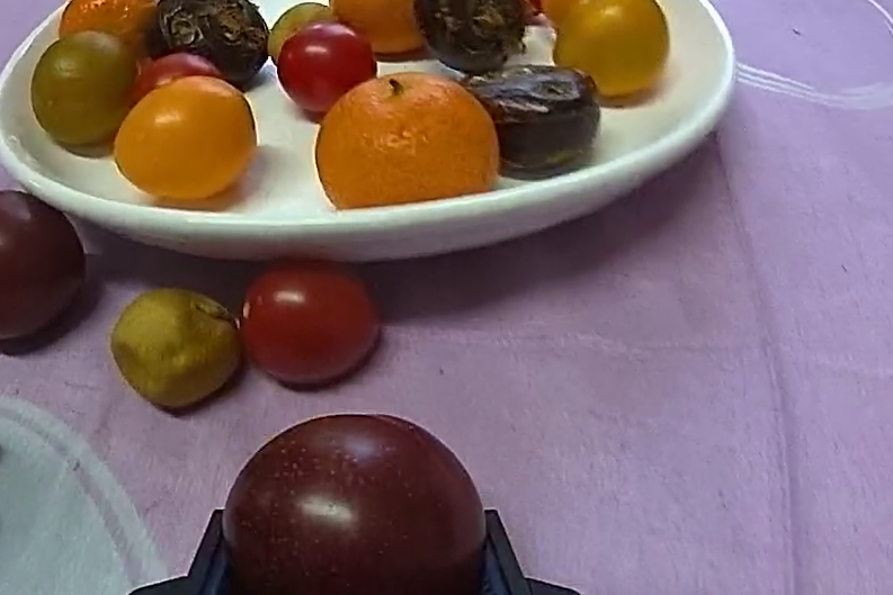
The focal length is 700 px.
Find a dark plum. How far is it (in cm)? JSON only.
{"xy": [354, 534], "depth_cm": 9.7}
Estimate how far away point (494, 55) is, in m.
0.211
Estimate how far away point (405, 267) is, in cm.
17.8
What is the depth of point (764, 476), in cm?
12.9
